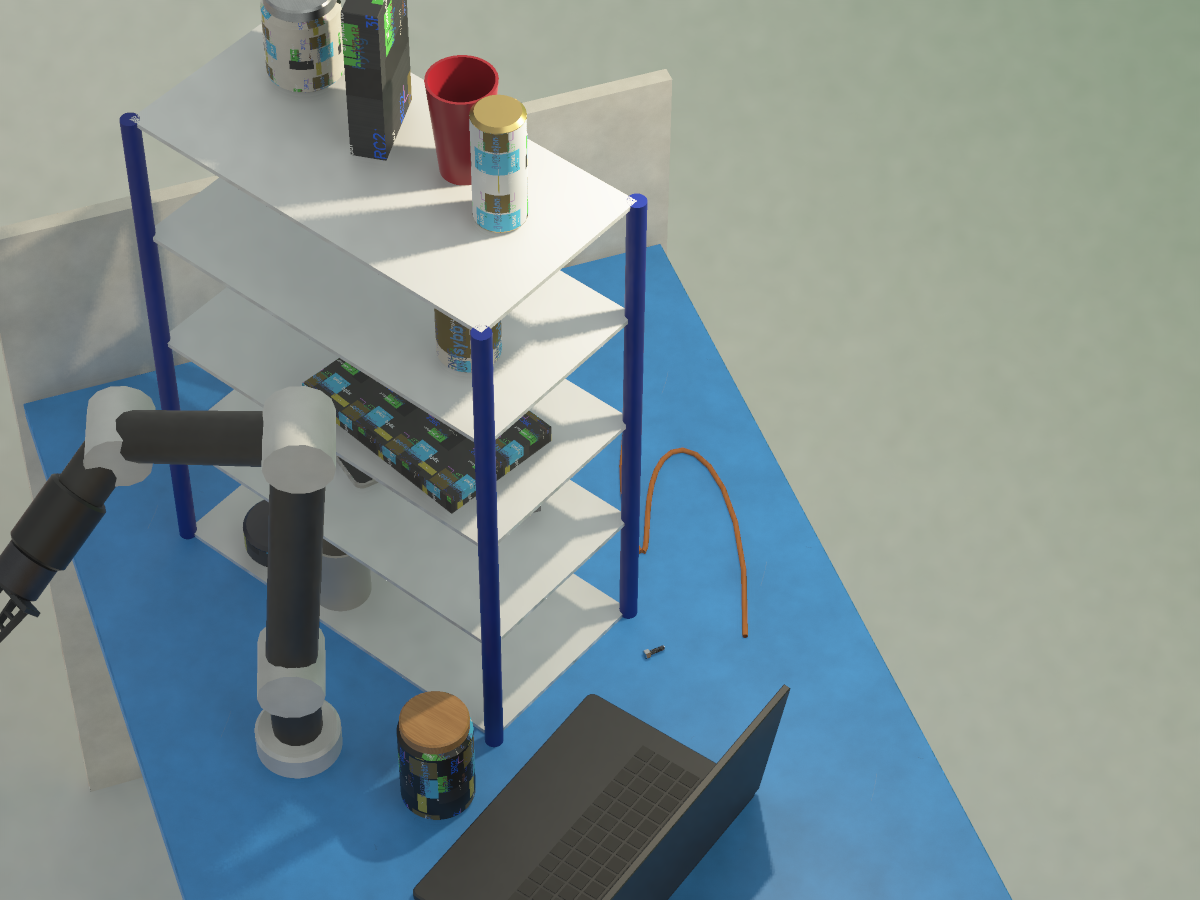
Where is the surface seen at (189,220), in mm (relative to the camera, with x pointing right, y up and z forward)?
(-420, 235, 3177)

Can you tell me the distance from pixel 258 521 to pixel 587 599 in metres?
0.379

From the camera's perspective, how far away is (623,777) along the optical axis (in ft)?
10.746

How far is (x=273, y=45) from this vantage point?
3.036 metres

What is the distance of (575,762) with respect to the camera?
3.289m

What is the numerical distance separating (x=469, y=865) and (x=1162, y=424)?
6.050 feet

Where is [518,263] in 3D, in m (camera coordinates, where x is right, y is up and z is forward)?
(-0.077, 0.175, 2.918)

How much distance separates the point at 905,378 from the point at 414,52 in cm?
108.2

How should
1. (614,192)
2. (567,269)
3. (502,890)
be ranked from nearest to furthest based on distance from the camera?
(614,192) → (502,890) → (567,269)

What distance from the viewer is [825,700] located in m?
3.361

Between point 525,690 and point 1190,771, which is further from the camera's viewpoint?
point 1190,771

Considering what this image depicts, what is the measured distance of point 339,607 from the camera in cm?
342.7

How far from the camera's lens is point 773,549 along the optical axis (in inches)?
137.92

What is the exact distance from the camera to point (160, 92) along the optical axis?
5176mm

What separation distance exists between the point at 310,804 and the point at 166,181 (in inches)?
78.05

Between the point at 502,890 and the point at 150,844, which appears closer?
the point at 502,890

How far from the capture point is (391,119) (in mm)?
3000
